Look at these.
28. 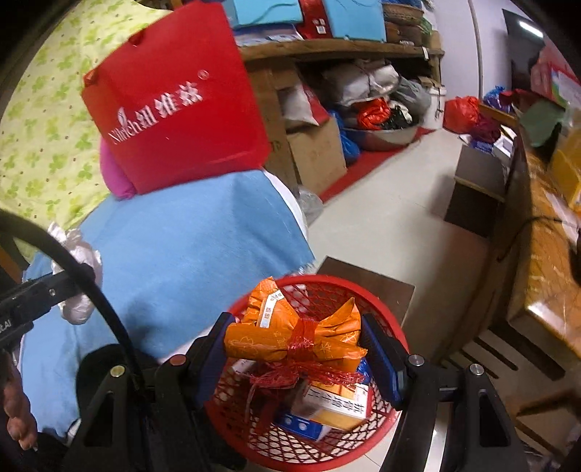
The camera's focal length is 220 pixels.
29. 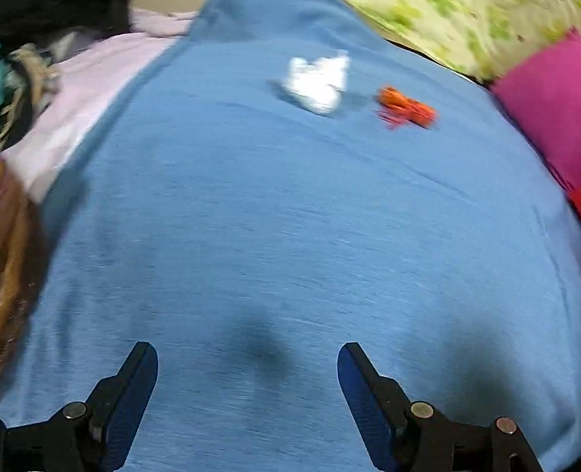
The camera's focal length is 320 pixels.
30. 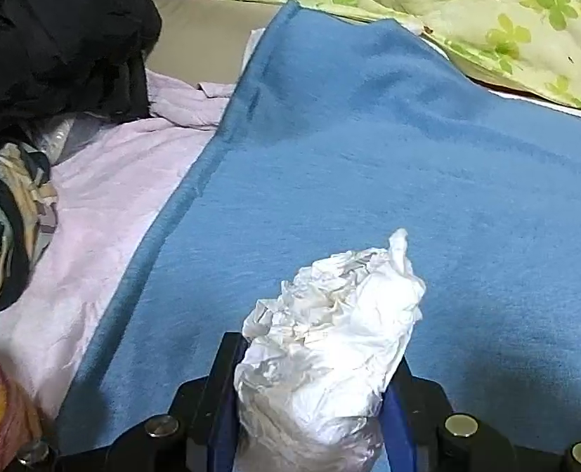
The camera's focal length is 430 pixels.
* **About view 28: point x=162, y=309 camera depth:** 0.247 metres
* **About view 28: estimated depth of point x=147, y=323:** 0.237 metres
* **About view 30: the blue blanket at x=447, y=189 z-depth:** 0.420 metres
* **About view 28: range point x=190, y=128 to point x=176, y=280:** 0.241 metres
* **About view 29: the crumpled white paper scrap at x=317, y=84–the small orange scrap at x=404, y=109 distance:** 0.128 metres
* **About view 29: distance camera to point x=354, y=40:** 0.498 metres
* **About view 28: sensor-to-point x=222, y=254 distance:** 0.281 metres
